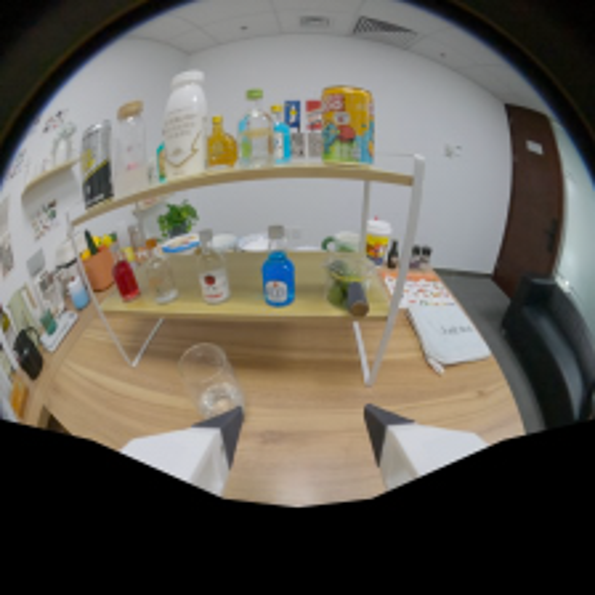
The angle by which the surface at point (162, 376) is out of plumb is 90°.
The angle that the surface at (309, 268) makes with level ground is 1°.
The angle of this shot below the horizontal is 35°.
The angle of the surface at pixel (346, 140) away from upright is 1°.
